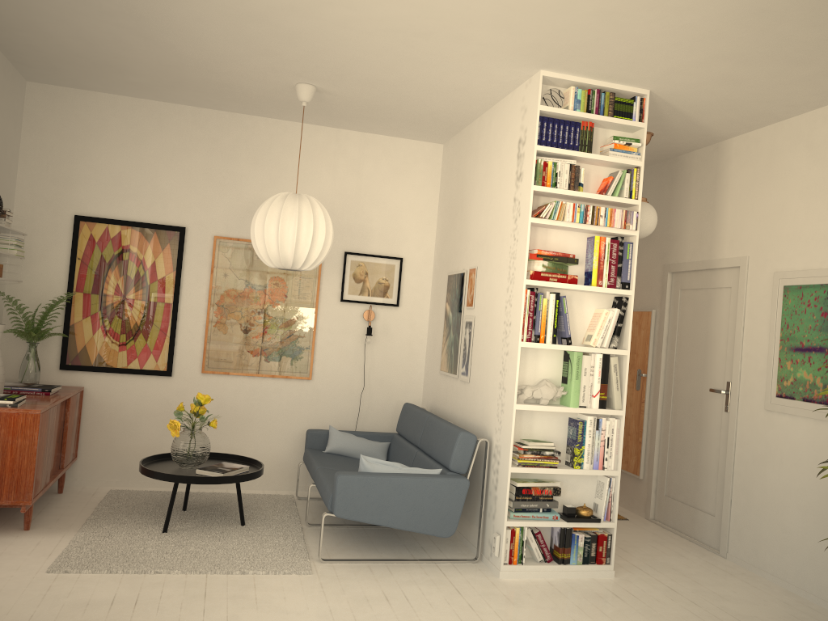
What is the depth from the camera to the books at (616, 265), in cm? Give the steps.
Edge pixels: (617, 237), (614, 288)
Physical size across the view: about 31.0 cm
Size in pixels = sqrt((617 - 614)^2 + (288 - 237)^2) = 51 px
Focal length: about 720 px
Depth = focal length * physical size / size in pixels = 720 * 31.0 / 51 = 437.6 cm
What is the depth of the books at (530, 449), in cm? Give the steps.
Edge pixels: (513, 448), (554, 452)
Physical size across the view: about 24.3 cm
Size in pixels = sqrt((554 - 513)^2 + (452 - 448)^2) = 41 px
Depth = focal length * physical size / size in pixels = 720 * 24.3 / 41 = 426.7 cm
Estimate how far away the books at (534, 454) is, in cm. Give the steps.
Edge pixels: (513, 453), (557, 454)
Physical size across the view: about 25.8 cm
Size in pixels = sqrt((557 - 513)^2 + (454 - 453)^2) = 44 px
Depth = focal length * physical size / size in pixels = 720 * 25.8 / 44 = 422.2 cm
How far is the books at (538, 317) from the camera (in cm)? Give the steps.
Edge pixels: (541, 292), (534, 342)
Physical size across the view: about 29.5 cm
Size in pixels = sqrt((541 - 534)^2 + (342 - 292)^2) = 50 px
Depth = focal length * physical size / size in pixels = 720 * 29.5 / 50 = 424.8 cm
